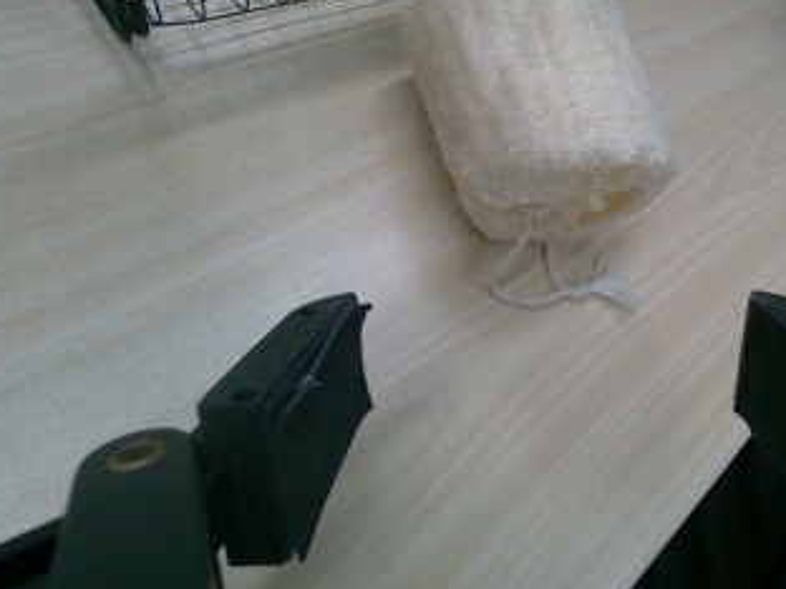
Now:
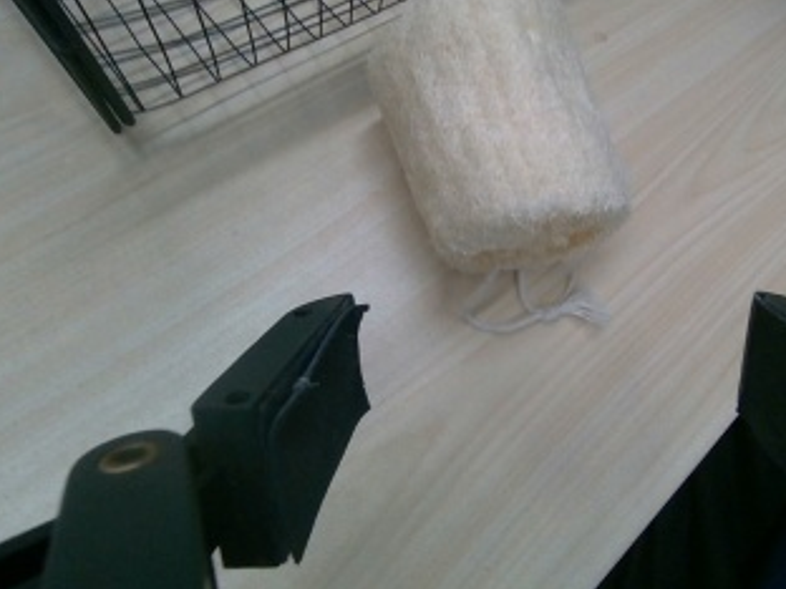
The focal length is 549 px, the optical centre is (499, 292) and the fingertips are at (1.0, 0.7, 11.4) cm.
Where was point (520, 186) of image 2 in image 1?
[561, 127]
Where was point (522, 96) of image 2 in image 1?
[566, 37]
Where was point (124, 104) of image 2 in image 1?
[145, 9]
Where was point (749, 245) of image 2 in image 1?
[767, 251]
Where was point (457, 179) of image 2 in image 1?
[493, 121]
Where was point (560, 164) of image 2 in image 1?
[604, 108]
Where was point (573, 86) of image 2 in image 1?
[616, 39]
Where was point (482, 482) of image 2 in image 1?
[505, 464]
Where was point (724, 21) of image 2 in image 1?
[735, 48]
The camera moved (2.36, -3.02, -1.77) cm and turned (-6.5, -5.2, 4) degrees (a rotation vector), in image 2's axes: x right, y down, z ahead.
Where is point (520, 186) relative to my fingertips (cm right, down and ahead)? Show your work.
Same point in image 1: (561, 127)
Lens distortion: small
With the camera's turn undone = (561, 127) rotated by (6.5, 5.2, -4) degrees = (601, 47)
Disparity in y = 47 - 186 = -139 px
Pixels from centre = 47 - 292 = -245 px
Depth = (focal length * move down - pixels from centre * move ahead) / disparity = (549 * (-3.02) - (-245) * (-1.77)) / (-139) = (-1657.98 - 433.65) / (-139) = -2091.63 / (-139) = 15.0 cm
Right of the camera = (x - centre x) * depth / focal length = (520 - 499) * 15.0 / 549 = 0.6 cm
Down from the camera = (y - centre y) * depth / focal length = (186 - 292) * 15.0 / 549 = -2.9 cm
From the fingertips = (right, down, depth) - fingertips = (0.6, -2.9, 15.0) - (1.0, 0.7, 11.4) = (-0.4, -3.6, 3.6) cm
If I closed now, would that point be between the fingertips? no
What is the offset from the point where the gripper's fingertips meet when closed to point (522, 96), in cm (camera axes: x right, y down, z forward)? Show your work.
Same point in image 1: (566, 37)
Lens distortion: small
With the camera's turn undone = (566, 37) rotated by (6.5, 5.2, -4) degrees = (601, -54)
Disparity in y = -54 - 96 = -150 px
Pixels from centre = -54 - 292 = -346 px
Depth = (focal length * move down - pixels from centre * move ahead) / disparity = (549 * (-3.02) - (-346) * (-1.77)) / (-150) = (-1657.98 - 612.42) / (-150) = -2270.4 / (-150) = 15.1 cm
Right of the camera = (x - centre x) * depth / focal length = (522 - 499) * 15.1 / 549 = 0.6 cm
Down from the camera = (y - centre y) * depth / focal length = (96 - 292) * 15.1 / 549 = -5.4 cm
From the fingertips = (right, down, depth) - fingertips = (0.6, -5.4, 15.1) - (1.0, 0.7, 11.4) = (-0.4, -6.1, 3.7) cm
If I closed now, would that point be between the fingertips? no
